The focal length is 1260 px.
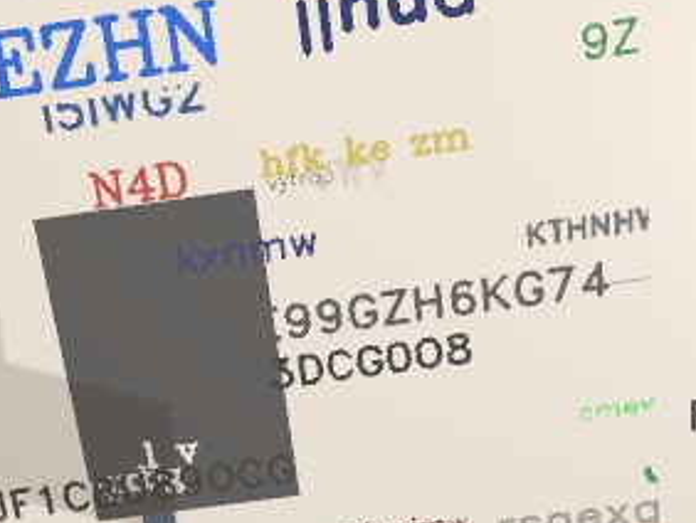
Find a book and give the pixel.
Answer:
(418, 233)

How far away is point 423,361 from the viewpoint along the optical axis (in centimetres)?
15.1

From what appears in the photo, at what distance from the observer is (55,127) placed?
139mm

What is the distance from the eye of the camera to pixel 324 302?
0.148m

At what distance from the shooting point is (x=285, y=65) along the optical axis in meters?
0.139

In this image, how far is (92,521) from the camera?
15.5 centimetres

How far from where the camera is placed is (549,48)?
0.462ft

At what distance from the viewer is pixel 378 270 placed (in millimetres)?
147
